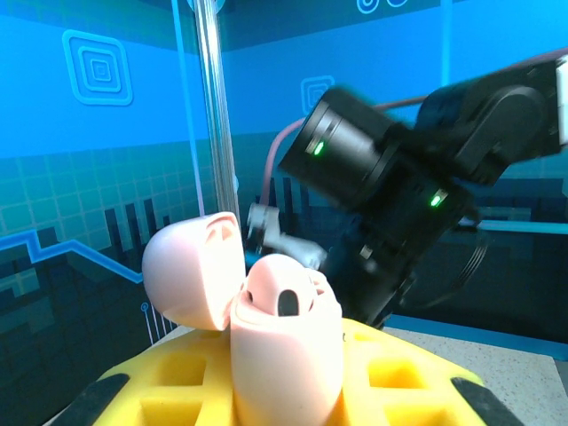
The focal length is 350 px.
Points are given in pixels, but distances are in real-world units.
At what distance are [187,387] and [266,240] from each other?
0.715 feet

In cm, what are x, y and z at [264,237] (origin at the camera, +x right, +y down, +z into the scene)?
(-1.6, 2.0, 28.0)

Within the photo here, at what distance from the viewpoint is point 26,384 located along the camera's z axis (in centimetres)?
50.8

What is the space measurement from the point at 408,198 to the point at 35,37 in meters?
0.585

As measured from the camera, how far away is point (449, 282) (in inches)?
27.26

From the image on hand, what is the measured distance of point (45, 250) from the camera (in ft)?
1.731

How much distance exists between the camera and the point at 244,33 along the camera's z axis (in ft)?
2.526

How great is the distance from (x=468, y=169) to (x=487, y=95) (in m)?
0.044

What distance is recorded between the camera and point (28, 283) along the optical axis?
50.8cm

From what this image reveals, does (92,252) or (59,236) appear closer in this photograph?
(59,236)

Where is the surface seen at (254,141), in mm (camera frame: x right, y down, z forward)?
(-71, -169, 826)

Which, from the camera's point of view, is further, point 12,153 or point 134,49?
point 134,49

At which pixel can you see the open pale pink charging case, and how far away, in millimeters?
(284, 342), 56 millimeters

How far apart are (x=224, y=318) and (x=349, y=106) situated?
0.586 ft

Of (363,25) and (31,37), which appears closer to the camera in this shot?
(31,37)

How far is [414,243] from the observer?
22.6 centimetres

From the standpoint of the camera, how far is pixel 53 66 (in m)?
0.528

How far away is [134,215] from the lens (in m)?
0.666
